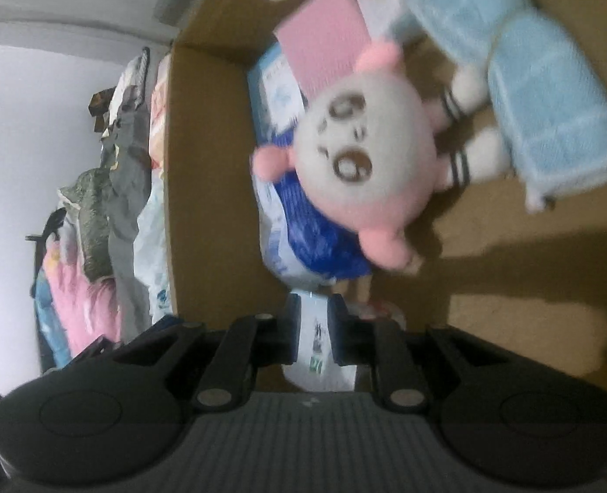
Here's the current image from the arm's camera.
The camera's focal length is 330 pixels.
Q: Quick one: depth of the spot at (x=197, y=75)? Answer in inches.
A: About 11.3in from the camera.
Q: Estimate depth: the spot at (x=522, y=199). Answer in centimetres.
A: Roughly 15.3cm from the viewpoint.
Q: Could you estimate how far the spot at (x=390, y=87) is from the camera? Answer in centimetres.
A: Roughly 15.2cm from the viewpoint.
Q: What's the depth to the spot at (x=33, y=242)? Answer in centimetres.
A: Around 196.7cm.
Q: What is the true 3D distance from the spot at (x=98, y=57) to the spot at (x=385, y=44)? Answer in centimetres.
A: Approximately 294.2cm.
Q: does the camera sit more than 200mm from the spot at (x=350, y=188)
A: no
